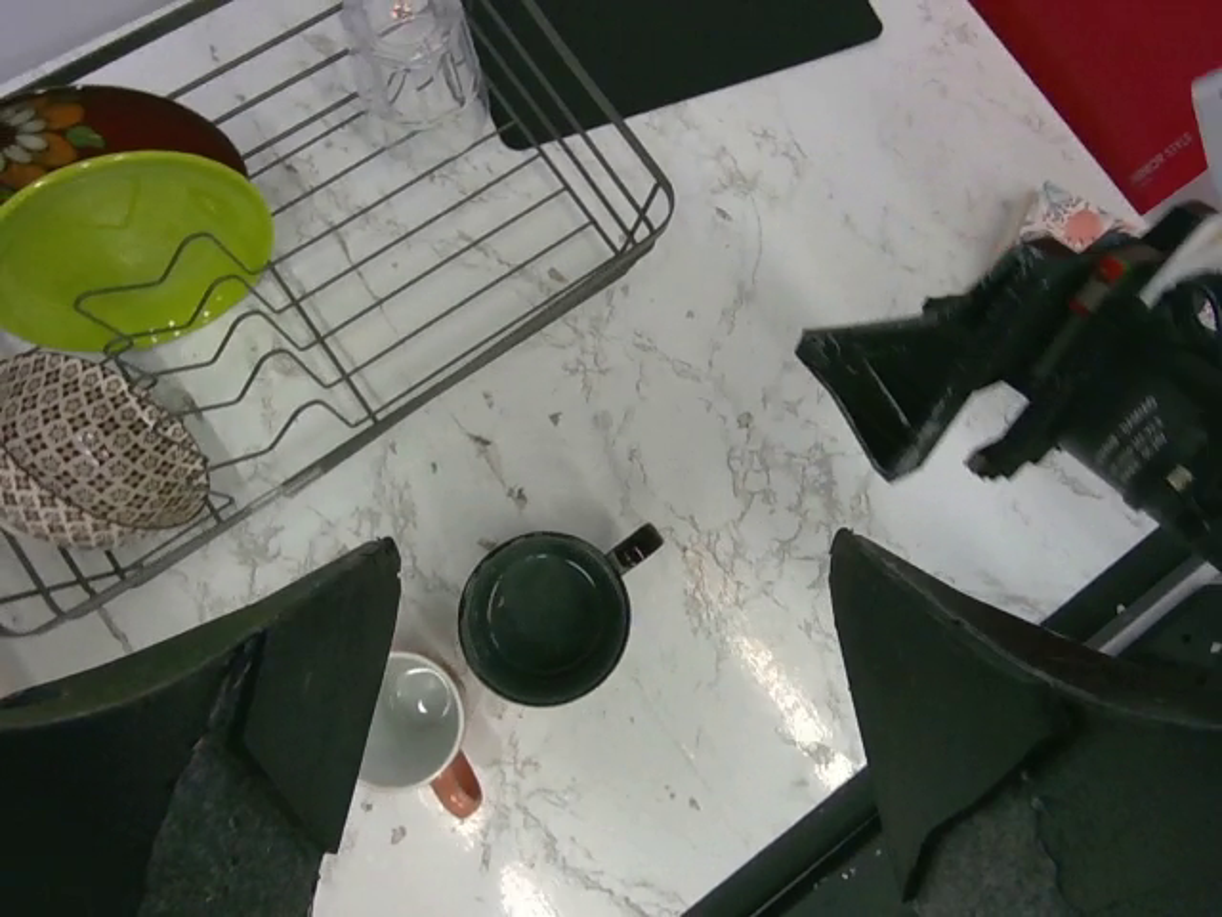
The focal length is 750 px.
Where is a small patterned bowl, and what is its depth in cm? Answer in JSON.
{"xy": [100, 469], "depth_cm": 43.0}
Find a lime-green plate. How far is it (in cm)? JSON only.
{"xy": [111, 253], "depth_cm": 39.3}
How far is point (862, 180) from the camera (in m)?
0.550
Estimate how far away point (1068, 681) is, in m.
0.077
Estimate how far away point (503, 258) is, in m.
0.514
